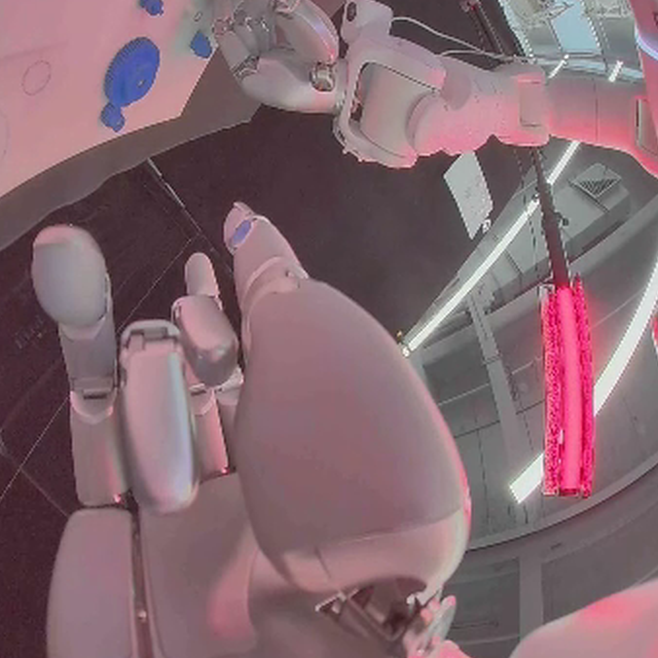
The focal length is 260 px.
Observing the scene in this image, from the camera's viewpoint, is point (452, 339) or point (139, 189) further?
point (452, 339)

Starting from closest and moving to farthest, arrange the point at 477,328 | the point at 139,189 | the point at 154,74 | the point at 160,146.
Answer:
1. the point at 154,74
2. the point at 160,146
3. the point at 139,189
4. the point at 477,328

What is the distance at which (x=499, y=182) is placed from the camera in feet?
3.799

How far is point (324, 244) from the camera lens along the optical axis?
108.8 centimetres

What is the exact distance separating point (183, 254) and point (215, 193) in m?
0.231

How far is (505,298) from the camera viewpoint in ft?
10.426

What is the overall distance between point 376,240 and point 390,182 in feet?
0.690

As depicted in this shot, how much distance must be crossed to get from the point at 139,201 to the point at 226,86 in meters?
0.560

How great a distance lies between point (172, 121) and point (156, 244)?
0.576 metres

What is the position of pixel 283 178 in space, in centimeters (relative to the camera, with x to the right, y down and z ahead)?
(-16.5, -47.0, 94.4)

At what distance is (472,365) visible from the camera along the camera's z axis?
287.2cm

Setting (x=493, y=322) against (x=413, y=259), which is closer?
(x=413, y=259)

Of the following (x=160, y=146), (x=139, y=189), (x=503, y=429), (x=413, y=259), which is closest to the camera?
(x=160, y=146)

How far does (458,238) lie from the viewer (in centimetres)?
120.4

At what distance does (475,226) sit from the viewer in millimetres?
1198

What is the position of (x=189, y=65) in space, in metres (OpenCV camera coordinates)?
(-0.164, -0.272, 0.235)

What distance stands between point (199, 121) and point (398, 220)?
2.969 ft

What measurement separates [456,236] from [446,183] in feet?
0.698

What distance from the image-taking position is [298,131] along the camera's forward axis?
0.870 meters

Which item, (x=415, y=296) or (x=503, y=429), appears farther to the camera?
(x=503, y=429)

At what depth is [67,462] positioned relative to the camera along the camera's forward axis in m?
0.420

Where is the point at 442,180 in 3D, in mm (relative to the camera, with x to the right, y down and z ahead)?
(535, -524, 1080)

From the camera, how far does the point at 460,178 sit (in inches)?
43.10
